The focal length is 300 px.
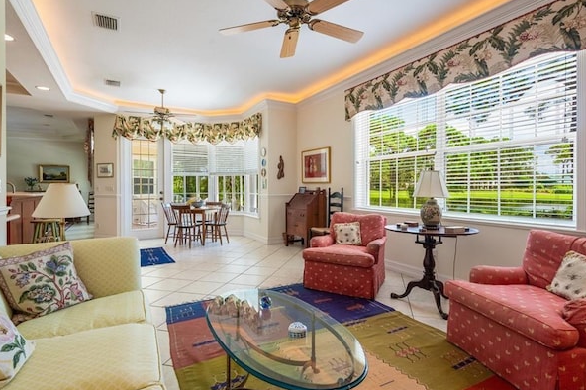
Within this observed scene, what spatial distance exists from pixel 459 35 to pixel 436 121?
36.4 inches

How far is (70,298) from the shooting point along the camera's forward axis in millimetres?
1888

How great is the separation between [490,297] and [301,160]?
445 centimetres

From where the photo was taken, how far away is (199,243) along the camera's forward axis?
19.6ft

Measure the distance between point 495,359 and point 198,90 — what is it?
5378 millimetres

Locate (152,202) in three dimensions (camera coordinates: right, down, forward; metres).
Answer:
(-3.14, 0.16, 6.81)

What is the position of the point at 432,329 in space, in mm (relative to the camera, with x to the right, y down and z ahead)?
(1121, 1078, 2443)

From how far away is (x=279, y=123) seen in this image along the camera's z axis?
5.94 meters

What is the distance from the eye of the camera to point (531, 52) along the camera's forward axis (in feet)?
8.41

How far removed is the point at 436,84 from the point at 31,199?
245 inches

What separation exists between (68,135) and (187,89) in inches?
264

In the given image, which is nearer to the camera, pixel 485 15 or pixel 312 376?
pixel 312 376

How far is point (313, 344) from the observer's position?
156 centimetres

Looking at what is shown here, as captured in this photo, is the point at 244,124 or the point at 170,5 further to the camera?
the point at 244,124

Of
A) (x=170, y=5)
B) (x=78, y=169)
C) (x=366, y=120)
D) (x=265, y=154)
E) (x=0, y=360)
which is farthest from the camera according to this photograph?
(x=78, y=169)

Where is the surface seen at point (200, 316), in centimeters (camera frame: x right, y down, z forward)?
(-82, 108, 272)

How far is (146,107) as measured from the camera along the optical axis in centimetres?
638

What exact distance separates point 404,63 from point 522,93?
1.40 m

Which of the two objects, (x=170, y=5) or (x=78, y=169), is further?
(x=78, y=169)

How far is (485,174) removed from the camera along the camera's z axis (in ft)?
10.4

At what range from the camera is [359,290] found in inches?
121

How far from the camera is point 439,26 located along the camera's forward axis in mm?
3246

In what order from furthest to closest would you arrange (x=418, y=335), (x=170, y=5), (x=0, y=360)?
1. (x=170, y=5)
2. (x=418, y=335)
3. (x=0, y=360)
